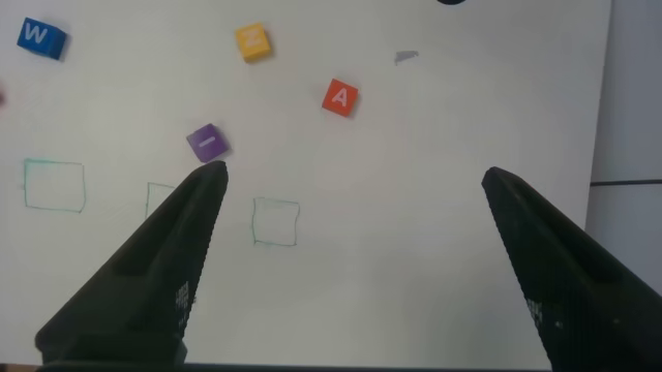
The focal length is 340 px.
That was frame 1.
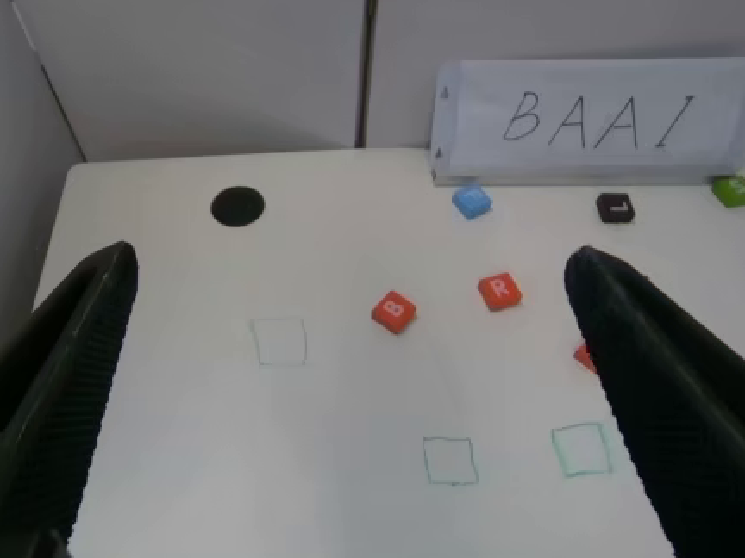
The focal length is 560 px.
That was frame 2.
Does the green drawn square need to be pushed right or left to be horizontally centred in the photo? Left.
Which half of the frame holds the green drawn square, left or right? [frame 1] Left.
